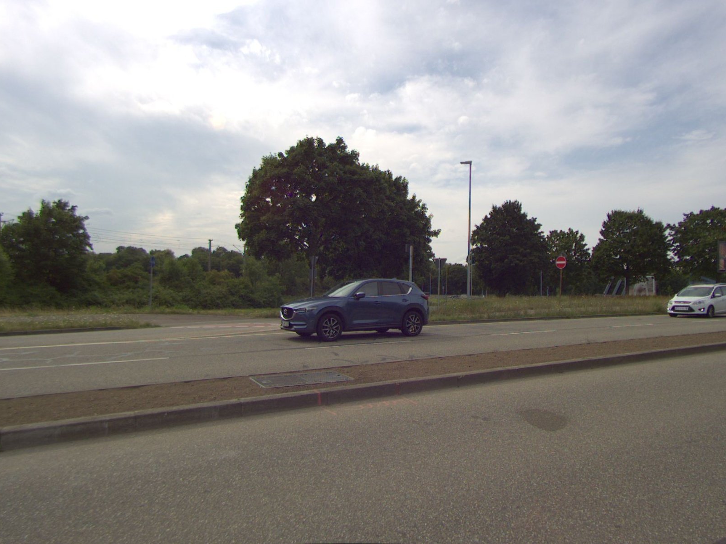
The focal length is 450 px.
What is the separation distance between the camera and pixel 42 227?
149 feet

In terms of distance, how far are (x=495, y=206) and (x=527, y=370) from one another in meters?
64.3

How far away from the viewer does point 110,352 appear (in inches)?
380

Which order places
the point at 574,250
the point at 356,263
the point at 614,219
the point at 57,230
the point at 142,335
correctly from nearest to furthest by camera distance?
the point at 142,335
the point at 356,263
the point at 57,230
the point at 614,219
the point at 574,250

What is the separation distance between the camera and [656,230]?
6779cm

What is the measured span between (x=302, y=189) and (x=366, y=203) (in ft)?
13.2

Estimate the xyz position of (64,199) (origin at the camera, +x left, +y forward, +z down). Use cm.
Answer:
(3425, 5049, -795)

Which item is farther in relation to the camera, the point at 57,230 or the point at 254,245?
the point at 57,230

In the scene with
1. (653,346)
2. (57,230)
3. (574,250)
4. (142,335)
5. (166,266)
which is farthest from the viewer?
(574,250)

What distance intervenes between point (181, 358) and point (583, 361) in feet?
24.2

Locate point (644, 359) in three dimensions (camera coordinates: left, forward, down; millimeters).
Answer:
(-5330, 8565, 1592)

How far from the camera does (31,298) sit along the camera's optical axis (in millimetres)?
43366

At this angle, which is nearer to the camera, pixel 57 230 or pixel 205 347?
pixel 205 347

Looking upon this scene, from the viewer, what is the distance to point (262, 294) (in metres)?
75.4

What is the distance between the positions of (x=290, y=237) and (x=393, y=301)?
1700cm

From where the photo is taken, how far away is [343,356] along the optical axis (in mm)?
8804

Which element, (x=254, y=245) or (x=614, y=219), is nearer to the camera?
(x=254, y=245)

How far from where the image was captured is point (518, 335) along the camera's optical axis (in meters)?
12.4

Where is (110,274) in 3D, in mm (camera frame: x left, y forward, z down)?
(32871, 57586, 266)

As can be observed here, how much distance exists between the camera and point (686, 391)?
20.1 ft

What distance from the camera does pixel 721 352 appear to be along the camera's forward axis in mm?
9518

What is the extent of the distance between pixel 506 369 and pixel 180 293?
6135cm

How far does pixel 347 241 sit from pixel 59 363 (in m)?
25.8
